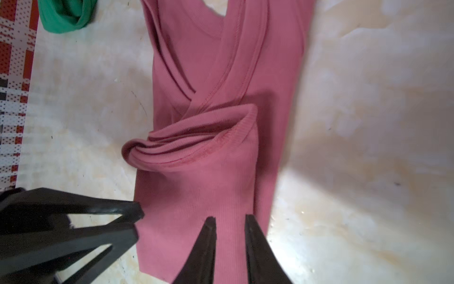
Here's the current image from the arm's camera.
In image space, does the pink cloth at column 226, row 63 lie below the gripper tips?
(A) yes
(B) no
(B)
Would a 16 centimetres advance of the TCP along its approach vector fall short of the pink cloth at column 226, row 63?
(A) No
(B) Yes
(A)
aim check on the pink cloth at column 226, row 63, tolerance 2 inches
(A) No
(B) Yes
(A)
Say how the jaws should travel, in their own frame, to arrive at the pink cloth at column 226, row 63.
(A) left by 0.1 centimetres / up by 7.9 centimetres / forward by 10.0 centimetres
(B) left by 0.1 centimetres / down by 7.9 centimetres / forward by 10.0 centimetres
(A)
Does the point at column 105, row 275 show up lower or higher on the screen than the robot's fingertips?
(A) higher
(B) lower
(B)
